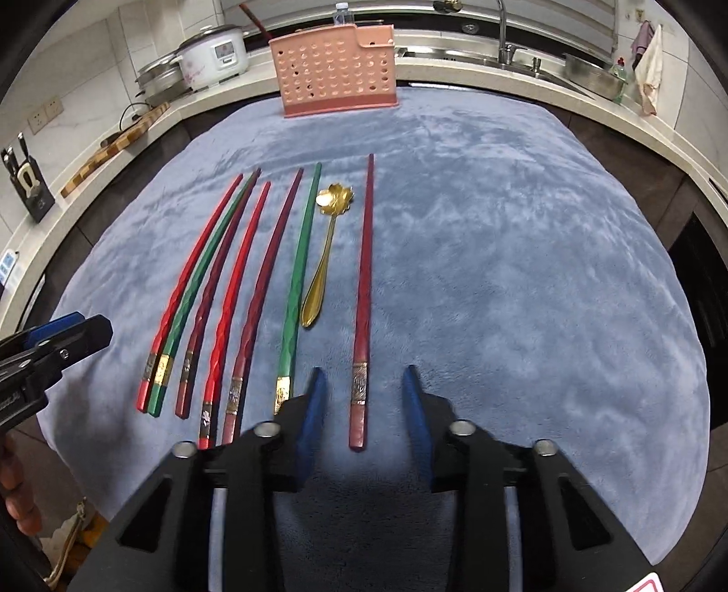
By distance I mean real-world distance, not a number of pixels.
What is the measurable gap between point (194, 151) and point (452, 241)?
1.456ft

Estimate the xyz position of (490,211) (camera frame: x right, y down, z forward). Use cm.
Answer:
(9.2, -6.9, 18.4)

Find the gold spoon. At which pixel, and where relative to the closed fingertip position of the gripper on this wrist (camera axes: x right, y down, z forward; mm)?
[323, 254], offset (-28, -69, 48)

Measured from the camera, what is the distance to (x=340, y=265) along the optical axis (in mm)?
170

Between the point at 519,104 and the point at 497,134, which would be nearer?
the point at 497,134

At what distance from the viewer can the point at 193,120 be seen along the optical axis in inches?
21.64

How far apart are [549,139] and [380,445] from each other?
40.1cm

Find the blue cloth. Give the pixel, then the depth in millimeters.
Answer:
(500, 237), 169 millimeters

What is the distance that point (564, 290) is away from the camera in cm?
14.2

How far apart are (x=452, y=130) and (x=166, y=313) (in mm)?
334

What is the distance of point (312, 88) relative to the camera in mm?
328

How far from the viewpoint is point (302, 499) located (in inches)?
3.94

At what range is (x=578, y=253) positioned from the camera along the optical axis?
0.156m

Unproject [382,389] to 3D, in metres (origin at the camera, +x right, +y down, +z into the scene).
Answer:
(0.008, 0.038, 0.126)

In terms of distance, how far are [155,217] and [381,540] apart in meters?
0.346

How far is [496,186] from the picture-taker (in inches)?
7.93

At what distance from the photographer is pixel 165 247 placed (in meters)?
0.204

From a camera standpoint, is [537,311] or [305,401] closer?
[305,401]

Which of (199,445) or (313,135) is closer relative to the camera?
(199,445)
